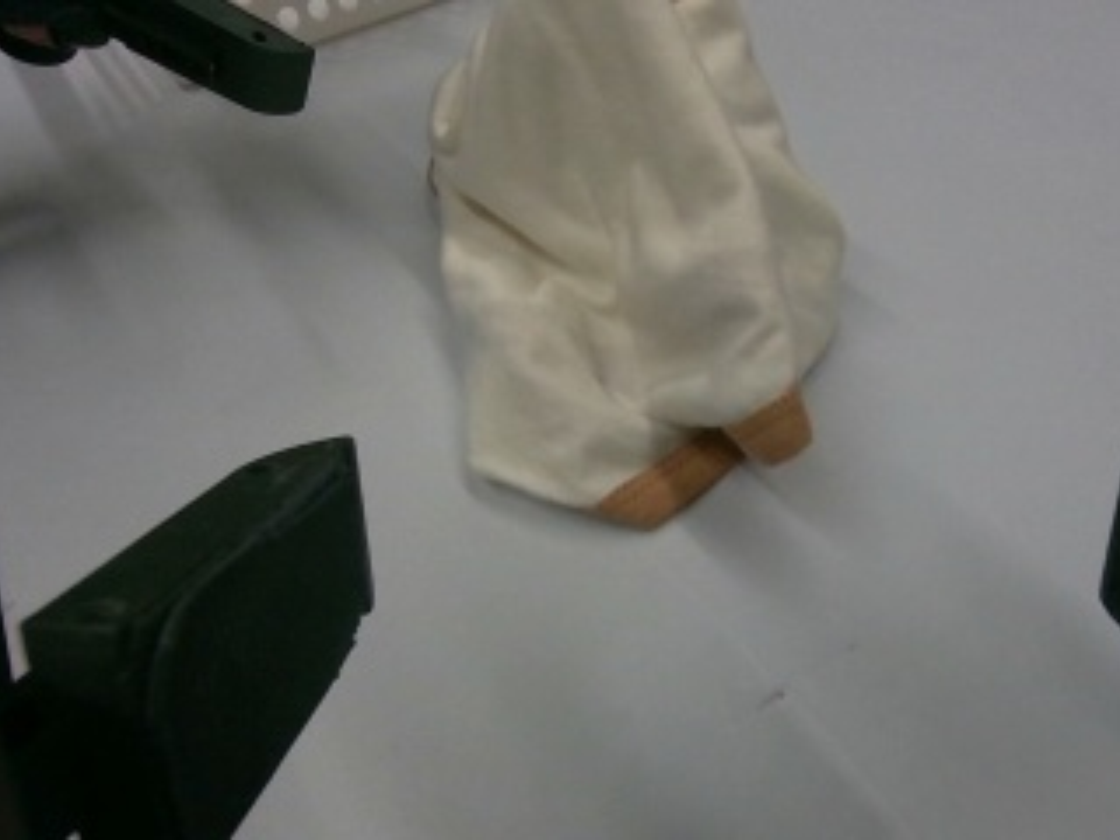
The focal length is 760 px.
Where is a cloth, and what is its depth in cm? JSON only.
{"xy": [631, 264], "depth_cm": 17.4}
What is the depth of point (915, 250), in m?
0.229
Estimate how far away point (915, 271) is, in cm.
22.3
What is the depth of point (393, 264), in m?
0.240
